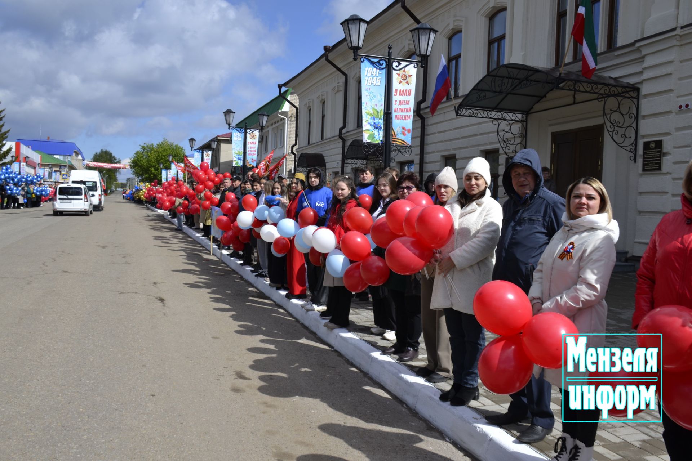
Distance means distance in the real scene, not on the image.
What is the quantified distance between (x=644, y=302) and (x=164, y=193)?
30.0 m

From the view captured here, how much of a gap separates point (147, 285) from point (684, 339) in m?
8.68

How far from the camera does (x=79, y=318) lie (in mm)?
6773

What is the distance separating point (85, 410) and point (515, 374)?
3068 millimetres

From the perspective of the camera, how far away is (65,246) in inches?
576

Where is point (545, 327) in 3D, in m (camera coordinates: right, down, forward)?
(1.01, 0.49, 2.77)

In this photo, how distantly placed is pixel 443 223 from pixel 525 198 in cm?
61

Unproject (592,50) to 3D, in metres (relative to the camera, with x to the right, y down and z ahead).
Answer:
(4.53, -3.31, 10.05)

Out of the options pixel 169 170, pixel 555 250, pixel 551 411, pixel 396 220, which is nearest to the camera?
pixel 555 250

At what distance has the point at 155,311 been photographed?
746 cm

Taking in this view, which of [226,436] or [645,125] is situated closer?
[226,436]

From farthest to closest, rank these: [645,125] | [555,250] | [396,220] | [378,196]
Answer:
[645,125]
[378,196]
[396,220]
[555,250]

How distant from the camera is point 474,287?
410cm

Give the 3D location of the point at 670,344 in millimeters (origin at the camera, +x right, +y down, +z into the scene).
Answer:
(1340, 470, 2254)

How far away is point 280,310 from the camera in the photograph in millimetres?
8070

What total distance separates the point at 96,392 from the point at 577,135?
37.9 feet

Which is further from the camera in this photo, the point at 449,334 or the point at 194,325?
the point at 194,325

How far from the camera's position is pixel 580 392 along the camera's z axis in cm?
290

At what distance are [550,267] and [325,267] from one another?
3567 mm

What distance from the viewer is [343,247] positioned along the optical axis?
18.3ft

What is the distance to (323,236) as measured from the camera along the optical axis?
6281 millimetres

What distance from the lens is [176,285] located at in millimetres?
9734
